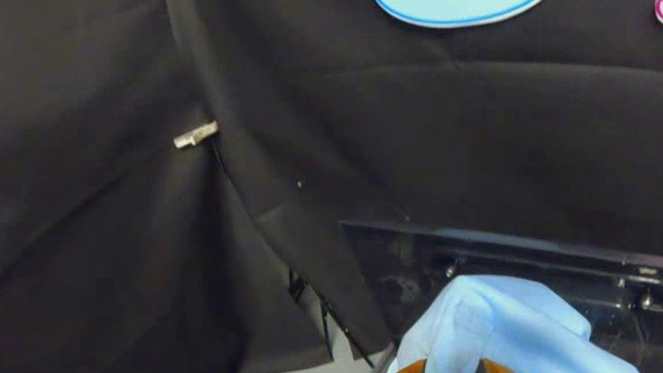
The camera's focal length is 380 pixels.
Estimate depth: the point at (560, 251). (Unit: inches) 7.9 inches
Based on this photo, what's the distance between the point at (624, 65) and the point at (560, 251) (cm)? 32.6 centimeters
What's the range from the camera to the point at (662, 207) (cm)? 38.4 centimeters
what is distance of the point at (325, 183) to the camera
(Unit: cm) 81.4 centimeters
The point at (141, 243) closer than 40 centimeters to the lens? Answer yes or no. no
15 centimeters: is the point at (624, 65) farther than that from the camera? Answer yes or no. yes
